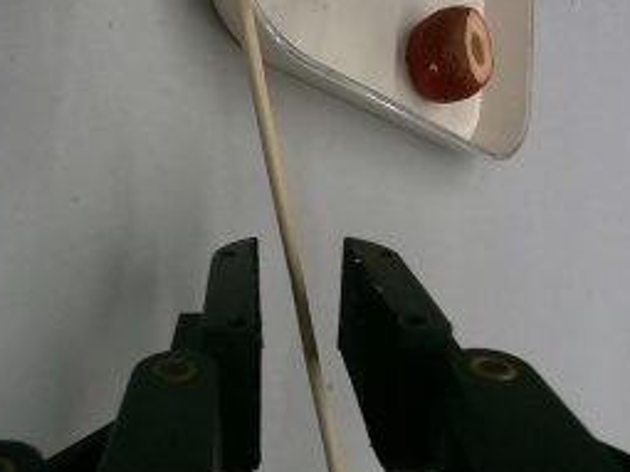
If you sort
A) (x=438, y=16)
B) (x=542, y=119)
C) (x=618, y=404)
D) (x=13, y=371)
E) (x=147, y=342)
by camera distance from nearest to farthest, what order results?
(x=13, y=371) < (x=147, y=342) < (x=438, y=16) < (x=542, y=119) < (x=618, y=404)

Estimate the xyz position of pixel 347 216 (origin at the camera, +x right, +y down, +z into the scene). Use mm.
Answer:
(9, -6, 168)

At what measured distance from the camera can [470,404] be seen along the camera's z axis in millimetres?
64

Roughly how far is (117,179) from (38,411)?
50mm

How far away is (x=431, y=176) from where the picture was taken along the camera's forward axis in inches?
8.02

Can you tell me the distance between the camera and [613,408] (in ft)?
1.08

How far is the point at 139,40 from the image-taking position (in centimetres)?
11.9

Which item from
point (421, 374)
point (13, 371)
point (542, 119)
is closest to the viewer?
point (421, 374)

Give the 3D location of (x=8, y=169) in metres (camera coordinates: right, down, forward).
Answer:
(-0.059, -0.013, 0.097)

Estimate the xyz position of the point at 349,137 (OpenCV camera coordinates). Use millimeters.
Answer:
(10, -31, 171)

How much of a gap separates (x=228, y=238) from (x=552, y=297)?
19.8cm

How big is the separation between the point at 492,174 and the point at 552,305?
0.08 meters

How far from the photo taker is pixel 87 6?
11.1 centimetres

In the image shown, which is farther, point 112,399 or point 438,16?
point 438,16

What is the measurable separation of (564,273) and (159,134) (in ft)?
0.77

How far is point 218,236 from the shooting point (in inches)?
5.22

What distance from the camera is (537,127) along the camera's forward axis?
0.27 metres

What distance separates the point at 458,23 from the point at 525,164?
0.337ft

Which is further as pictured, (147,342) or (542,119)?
(542,119)

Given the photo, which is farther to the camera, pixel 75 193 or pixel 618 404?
pixel 618 404

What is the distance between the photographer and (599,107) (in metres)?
0.33

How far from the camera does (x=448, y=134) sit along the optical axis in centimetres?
17.7

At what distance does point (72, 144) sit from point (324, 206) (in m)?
0.08
